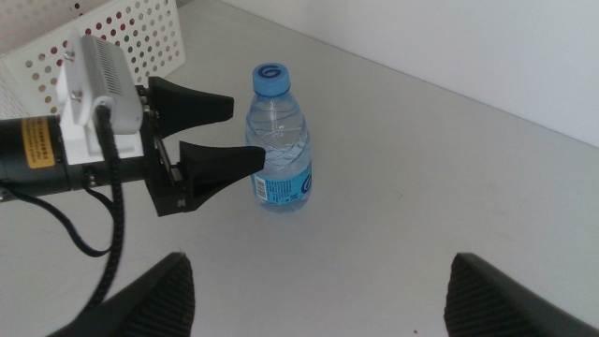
**Question:** What does the ribbed blue cap measure across?
**Answer:** 3.1 centimetres

**Question:** How far should the jaws open to grab the bottle?
**Answer:** 5.9 centimetres

